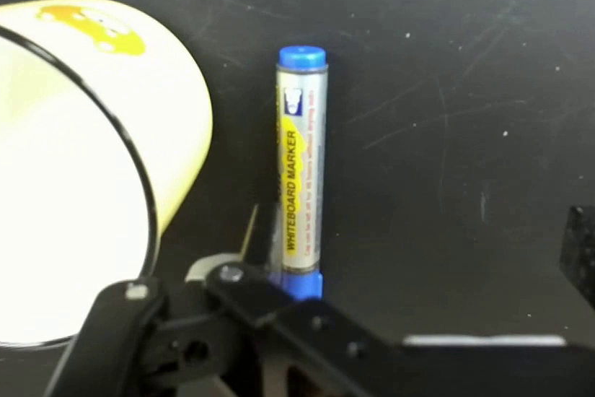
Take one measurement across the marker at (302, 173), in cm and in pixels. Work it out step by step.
Physical size ≈ 1.6 cm
Edge pixels: (280, 173), (322, 173)
Size in pixels = 322 − 280 = 42 px
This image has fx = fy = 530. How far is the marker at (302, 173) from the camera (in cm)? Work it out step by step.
Depth = focal length × physical size / size in pixels = 530 × 1.6 / 42 = 20.2 cm
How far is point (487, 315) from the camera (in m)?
0.248
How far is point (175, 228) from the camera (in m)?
0.237
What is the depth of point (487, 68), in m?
0.202
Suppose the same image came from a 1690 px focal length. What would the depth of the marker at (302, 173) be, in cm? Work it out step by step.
Depth = focal length × physical size / size in pixels = 1690 × 1.6 / 42 = 64.4 cm
